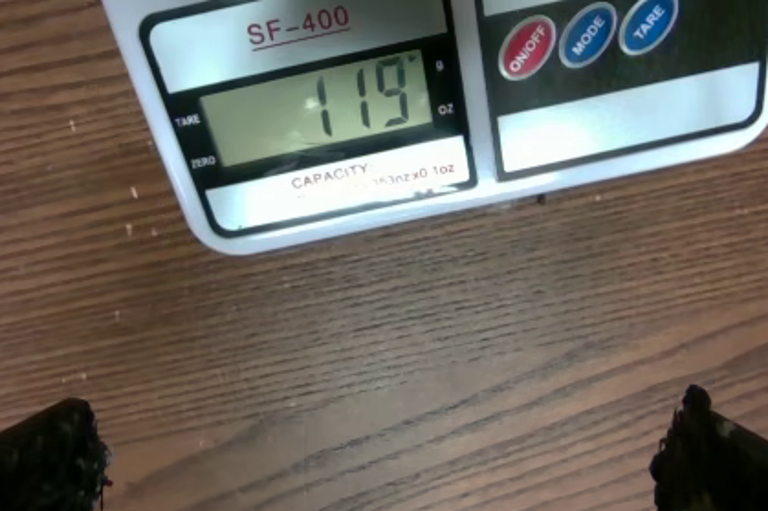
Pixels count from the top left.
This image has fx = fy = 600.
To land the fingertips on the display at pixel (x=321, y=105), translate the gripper 1.6cm left, 3.6cm up and 6.8cm forward.
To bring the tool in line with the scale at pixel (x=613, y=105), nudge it right.
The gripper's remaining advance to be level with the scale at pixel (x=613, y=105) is 7.3cm.
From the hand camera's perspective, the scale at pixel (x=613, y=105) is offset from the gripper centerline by 3.5cm up.
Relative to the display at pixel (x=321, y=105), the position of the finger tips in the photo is lower.
